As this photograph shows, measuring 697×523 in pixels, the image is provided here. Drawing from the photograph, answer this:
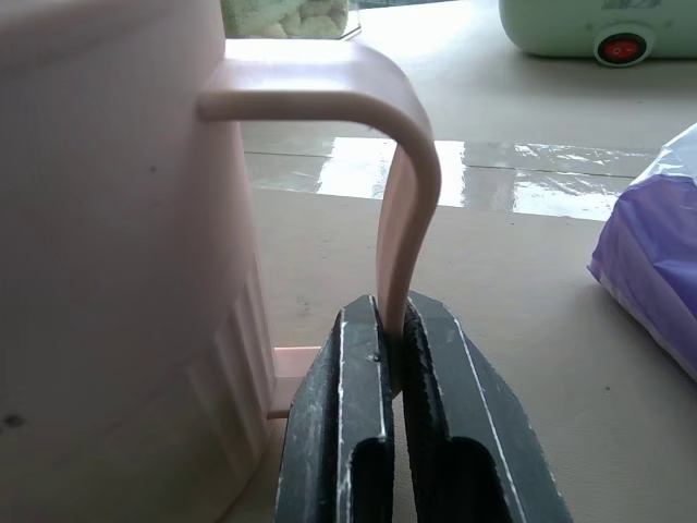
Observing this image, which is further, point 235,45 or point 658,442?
point 658,442

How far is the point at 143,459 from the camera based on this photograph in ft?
0.244

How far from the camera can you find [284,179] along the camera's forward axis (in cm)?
21.2

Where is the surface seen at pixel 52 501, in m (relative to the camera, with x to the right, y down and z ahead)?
(-0.046, 0.038, 0.068)

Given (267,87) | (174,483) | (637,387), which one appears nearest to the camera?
(267,87)

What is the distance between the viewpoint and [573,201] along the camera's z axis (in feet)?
0.579

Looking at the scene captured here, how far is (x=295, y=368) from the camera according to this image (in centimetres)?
11.2

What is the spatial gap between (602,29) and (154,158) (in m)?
0.322

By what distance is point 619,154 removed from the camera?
0.660ft

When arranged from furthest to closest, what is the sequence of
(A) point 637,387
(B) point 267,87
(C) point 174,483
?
1. (A) point 637,387
2. (C) point 174,483
3. (B) point 267,87

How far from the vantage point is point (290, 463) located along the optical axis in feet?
0.189

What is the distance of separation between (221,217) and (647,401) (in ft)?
0.363

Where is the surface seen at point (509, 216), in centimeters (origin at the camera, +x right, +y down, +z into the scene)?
(6.7, -1.8, 17.3)

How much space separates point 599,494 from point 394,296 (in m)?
0.066

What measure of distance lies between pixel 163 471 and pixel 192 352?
0.024 metres

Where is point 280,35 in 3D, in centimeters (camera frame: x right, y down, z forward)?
(-5.4, -19.8, 37.3)

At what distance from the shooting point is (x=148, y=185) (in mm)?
60

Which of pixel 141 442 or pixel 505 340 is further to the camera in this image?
pixel 505 340

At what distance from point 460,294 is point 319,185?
0.301 ft

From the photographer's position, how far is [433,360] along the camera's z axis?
6.9 centimetres

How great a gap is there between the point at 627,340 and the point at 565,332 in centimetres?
1.6

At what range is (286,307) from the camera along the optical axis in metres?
0.142

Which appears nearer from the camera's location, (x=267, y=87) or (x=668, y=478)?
(x=267, y=87)
